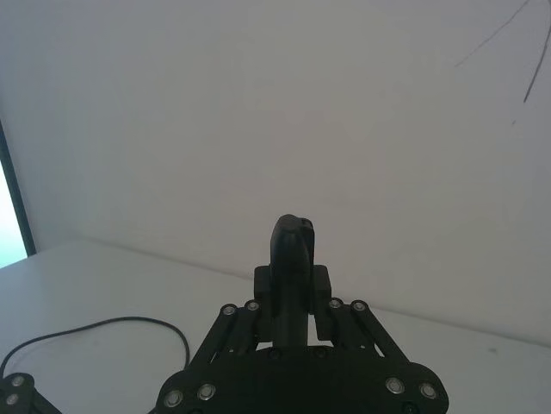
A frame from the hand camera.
1. Which one is closer up, the surface at (49,366) or the surface at (132,221)?
a) the surface at (132,221)
b) the surface at (49,366)
b) the surface at (49,366)
2. What's the distance from my viewpoint to the surface at (514,89)?
a) 21 centimetres
b) 38 centimetres
c) 72 centimetres
b) 38 centimetres
3. From this vantage point, how far off is the surface at (410,50)?
a) 41 centimetres
b) 27 centimetres
c) 64 centimetres
d) 99 centimetres
a) 41 centimetres
4. dist the surface at (164,178) to the surface at (410,50)?
a) 46 centimetres
b) 97 centimetres
a) 46 centimetres
5. Who's farther from the camera here, the surface at (164,178) or the surface at (529,31)?
a) the surface at (164,178)
b) the surface at (529,31)
a) the surface at (164,178)
